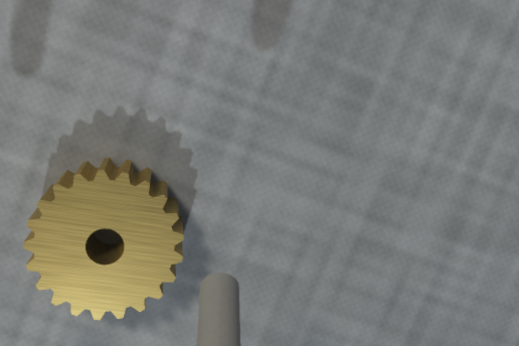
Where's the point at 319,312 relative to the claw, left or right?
right
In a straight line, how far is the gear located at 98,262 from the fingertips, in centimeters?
4.1 cm
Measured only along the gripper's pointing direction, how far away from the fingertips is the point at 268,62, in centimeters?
7.2 cm
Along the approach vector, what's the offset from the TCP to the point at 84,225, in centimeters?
3.7 cm
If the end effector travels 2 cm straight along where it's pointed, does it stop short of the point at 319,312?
yes
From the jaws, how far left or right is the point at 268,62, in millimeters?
46 mm to the right
